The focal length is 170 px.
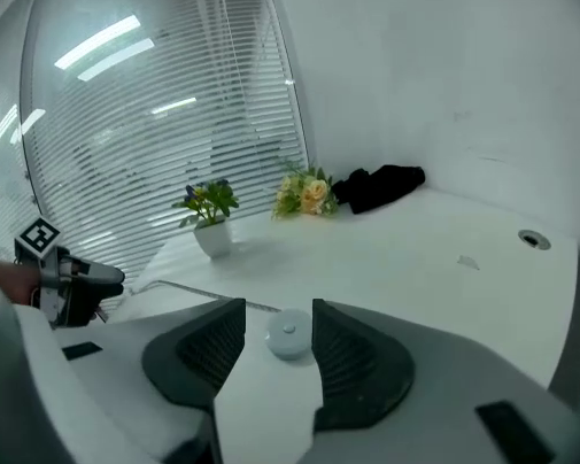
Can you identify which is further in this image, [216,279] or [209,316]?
[216,279]

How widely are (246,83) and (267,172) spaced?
0.982 feet

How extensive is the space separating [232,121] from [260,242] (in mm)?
386

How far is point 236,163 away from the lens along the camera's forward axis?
0.495 metres

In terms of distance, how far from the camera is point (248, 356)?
5.92 inches

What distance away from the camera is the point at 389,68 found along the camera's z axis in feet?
1.193

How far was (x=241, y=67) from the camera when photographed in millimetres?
389

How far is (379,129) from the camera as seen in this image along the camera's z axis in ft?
1.662

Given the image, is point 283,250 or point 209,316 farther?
point 283,250

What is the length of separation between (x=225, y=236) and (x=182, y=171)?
0.311m

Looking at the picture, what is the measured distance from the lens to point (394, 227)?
12.00 inches

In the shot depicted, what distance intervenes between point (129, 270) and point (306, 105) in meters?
0.851

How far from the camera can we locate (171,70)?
32.4 cm

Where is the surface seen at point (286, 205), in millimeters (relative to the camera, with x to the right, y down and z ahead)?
(-9, -74, 469)

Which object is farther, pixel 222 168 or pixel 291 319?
pixel 222 168

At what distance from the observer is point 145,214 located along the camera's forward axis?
460 mm

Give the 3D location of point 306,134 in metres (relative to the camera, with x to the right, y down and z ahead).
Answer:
(0.053, -0.297, 0.483)
